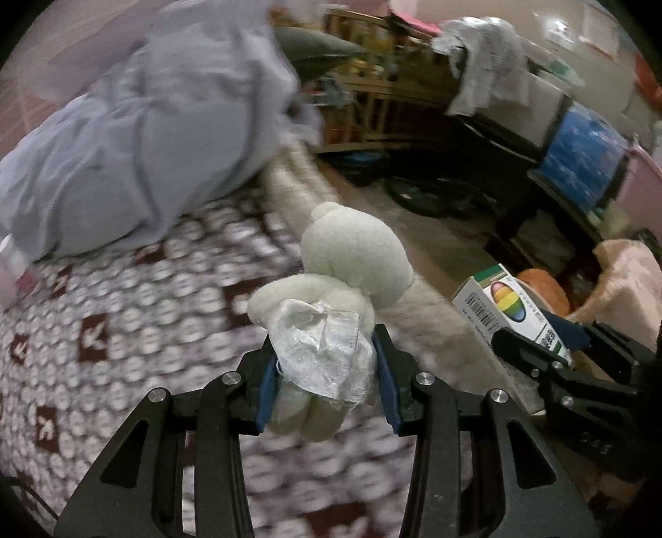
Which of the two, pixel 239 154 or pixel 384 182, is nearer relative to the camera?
pixel 239 154

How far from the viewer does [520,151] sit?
735mm

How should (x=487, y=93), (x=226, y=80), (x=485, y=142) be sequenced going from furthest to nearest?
(x=485, y=142)
(x=487, y=93)
(x=226, y=80)

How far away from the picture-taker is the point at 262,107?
0.231m

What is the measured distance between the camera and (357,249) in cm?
10.8

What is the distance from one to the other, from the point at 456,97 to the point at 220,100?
0.920m

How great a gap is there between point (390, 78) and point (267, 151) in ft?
3.066

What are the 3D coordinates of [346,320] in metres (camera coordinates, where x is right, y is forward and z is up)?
(0.008, 0.097, -0.019)

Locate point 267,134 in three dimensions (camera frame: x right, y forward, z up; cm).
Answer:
(-6.6, 24.9, 15.1)

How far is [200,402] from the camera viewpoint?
63 millimetres

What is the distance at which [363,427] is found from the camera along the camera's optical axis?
156 millimetres

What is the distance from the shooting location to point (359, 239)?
10.8 cm

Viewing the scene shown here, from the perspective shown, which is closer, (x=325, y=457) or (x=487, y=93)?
(x=325, y=457)

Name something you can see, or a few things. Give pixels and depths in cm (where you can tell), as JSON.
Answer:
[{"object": "white gauzy wrap", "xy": [327, 356], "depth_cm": 8.9}, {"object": "blue screen", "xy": [579, 161]}, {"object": "patterned bed", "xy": [102, 331]}, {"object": "small cream plush toy", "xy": [351, 256], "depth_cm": 10.8}, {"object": "grey-blue duvet", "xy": [135, 137], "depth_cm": 20.2}, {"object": "box", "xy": [512, 307], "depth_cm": 12.8}]

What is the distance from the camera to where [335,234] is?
0.355 ft

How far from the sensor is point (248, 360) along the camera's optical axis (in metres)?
0.089

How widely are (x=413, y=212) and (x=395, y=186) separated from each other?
173 millimetres

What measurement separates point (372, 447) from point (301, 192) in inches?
9.41
